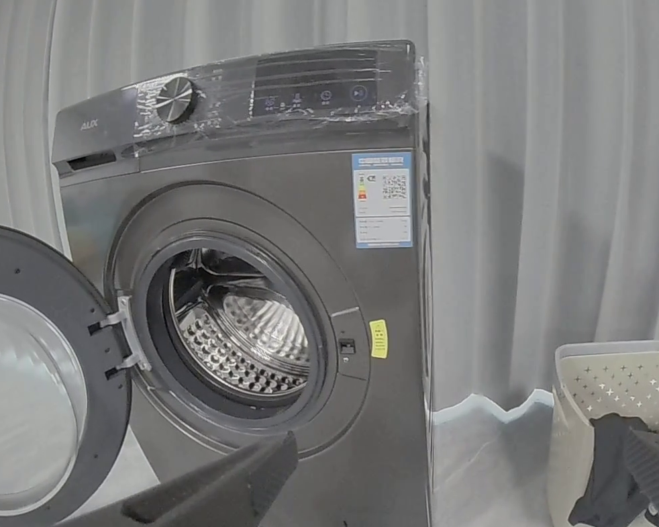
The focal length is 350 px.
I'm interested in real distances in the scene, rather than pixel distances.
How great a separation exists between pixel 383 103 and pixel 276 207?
18.6 cm

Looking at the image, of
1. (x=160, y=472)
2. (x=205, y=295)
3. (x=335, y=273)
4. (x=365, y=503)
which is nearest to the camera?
(x=335, y=273)

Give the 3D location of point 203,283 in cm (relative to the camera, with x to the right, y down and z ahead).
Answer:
(-31.5, 4.9, 89.2)

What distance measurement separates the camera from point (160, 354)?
0.622 meters

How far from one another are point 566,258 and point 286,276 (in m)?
0.728

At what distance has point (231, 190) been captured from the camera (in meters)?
0.472

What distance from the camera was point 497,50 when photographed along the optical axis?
2.252 ft

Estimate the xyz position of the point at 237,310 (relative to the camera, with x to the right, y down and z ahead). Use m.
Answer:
(-0.234, 0.116, 0.906)

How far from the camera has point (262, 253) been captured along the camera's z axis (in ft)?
1.600

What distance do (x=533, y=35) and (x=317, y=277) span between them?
2.334 feet

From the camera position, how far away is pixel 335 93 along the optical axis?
39.0 cm

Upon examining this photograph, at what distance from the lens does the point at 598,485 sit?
13.04 inches

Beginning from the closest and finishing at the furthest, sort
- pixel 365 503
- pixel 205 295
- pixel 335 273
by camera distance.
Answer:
1. pixel 335 273
2. pixel 365 503
3. pixel 205 295

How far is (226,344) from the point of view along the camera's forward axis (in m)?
0.792

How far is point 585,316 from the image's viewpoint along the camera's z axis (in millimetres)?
755

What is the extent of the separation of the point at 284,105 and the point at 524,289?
0.705 m

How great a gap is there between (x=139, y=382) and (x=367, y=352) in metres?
0.455

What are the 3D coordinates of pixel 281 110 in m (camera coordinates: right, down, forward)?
(-0.064, -0.179, 0.411)

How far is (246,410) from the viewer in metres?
0.623

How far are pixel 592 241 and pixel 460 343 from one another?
0.462 metres

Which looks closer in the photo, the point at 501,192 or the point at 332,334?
the point at 332,334

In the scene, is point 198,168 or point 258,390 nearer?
point 198,168

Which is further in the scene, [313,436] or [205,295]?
[205,295]
